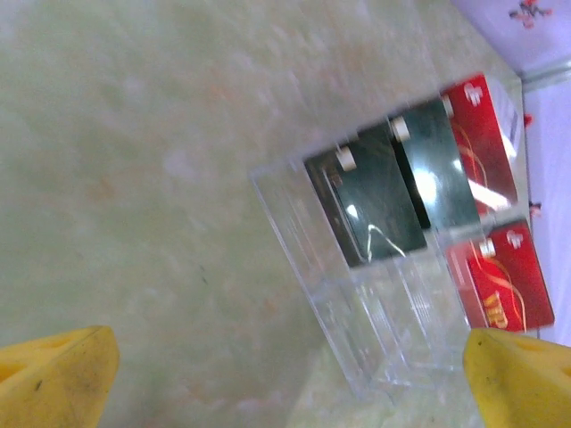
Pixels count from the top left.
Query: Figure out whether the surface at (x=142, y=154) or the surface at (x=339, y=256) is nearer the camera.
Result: the surface at (x=142, y=154)
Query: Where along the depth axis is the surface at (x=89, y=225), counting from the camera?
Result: 168 mm
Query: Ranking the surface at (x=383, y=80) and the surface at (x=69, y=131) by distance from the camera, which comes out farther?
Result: the surface at (x=383, y=80)
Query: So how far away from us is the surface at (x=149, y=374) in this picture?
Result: 179 mm
